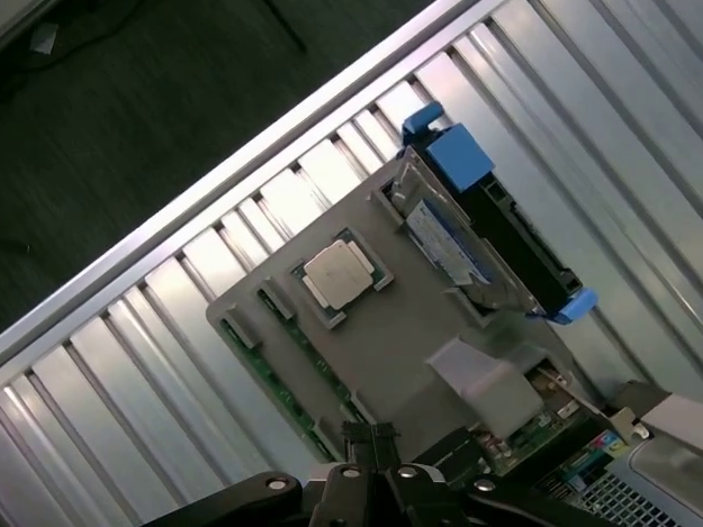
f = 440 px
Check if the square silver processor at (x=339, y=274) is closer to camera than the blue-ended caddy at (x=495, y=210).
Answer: No
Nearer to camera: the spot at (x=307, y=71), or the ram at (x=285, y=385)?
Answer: ram at (x=285, y=385)
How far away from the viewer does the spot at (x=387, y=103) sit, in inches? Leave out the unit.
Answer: 14.4
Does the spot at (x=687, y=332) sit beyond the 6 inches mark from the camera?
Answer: Yes
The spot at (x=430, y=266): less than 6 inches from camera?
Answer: No
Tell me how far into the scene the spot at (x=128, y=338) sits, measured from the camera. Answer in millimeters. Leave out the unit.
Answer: 361
